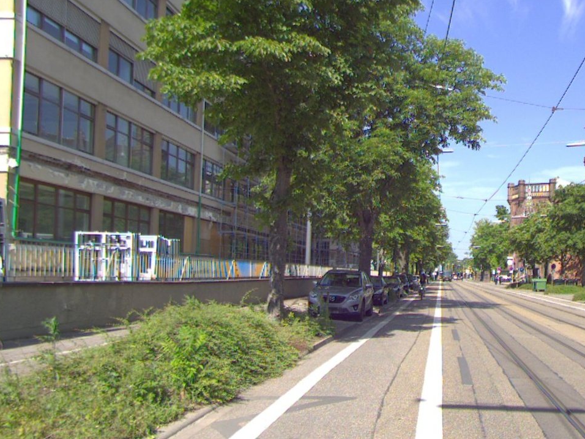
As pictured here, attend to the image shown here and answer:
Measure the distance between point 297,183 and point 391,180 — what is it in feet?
50.3

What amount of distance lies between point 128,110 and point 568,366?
29.6 meters

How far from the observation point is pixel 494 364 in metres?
8.78

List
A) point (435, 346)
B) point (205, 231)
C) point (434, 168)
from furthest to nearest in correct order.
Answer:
point (434, 168) > point (205, 231) > point (435, 346)

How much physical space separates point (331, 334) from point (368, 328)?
1554 millimetres

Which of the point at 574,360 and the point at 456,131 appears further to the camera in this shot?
the point at 456,131

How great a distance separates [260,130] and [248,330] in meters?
4.61

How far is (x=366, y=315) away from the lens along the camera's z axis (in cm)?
1886

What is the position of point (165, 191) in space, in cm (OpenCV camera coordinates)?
(-745, -155, 3850)

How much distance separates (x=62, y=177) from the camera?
29009 mm

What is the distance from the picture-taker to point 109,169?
32.5 metres

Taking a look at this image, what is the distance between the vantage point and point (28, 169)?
26890 mm

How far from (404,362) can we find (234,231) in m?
42.0

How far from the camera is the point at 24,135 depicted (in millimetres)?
26192

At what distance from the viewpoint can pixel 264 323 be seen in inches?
402

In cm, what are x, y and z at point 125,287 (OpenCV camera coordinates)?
(-393, 160, 1532)

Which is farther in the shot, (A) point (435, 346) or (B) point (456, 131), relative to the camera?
(B) point (456, 131)

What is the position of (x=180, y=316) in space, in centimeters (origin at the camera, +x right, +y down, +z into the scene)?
(-153, 132, 877)

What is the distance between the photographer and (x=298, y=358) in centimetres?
968

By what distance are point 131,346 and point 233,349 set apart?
1359mm

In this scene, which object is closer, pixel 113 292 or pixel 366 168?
pixel 113 292

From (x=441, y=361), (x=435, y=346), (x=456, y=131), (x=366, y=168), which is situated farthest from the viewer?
(x=456, y=131)

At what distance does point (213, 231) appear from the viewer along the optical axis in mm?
46384
